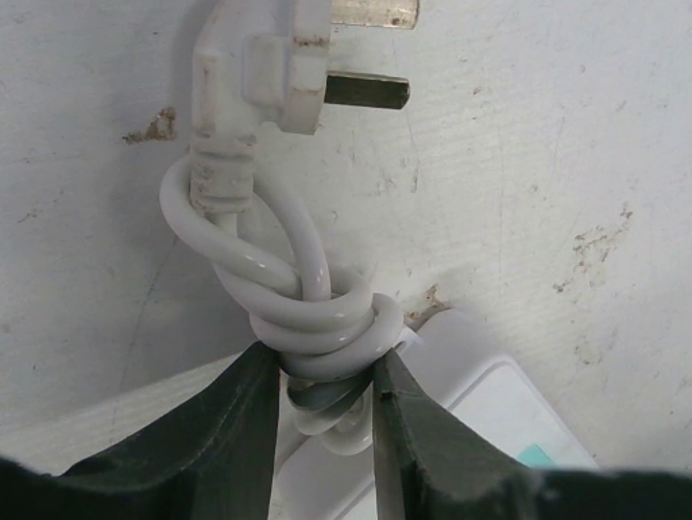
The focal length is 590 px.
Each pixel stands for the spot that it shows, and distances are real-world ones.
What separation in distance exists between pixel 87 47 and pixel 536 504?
11.2cm

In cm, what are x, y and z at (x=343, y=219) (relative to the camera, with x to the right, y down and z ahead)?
(-0.1, -1.0, 15.2)

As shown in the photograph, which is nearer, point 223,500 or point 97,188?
point 223,500

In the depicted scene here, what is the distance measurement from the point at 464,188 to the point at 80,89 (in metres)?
0.101

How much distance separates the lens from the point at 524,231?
18.4cm

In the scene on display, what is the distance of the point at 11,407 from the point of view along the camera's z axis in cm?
13.3

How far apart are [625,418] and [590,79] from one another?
0.171 meters

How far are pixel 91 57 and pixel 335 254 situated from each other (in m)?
0.073

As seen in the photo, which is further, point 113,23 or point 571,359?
point 571,359

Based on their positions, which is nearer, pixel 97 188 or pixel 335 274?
pixel 97 188

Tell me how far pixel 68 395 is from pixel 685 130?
0.206 metres

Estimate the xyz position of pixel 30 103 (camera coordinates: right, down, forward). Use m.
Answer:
(-0.059, -0.029, 0.110)

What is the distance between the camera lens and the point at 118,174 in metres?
0.123

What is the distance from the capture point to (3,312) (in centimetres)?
12.4

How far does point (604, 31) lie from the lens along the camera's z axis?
165 mm

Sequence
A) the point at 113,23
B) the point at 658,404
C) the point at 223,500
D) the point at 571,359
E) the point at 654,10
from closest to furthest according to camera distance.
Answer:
the point at 223,500 < the point at 113,23 < the point at 654,10 < the point at 571,359 < the point at 658,404

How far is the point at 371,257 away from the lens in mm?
162

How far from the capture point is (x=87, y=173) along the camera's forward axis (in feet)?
0.393

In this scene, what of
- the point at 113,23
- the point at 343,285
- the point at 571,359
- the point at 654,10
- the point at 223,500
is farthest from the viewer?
the point at 571,359

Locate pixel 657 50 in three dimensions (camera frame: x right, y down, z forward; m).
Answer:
(0.093, -0.063, 0.177)

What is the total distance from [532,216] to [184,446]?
13.6cm

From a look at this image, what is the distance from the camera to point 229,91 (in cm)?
10.7

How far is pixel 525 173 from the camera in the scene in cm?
17.4
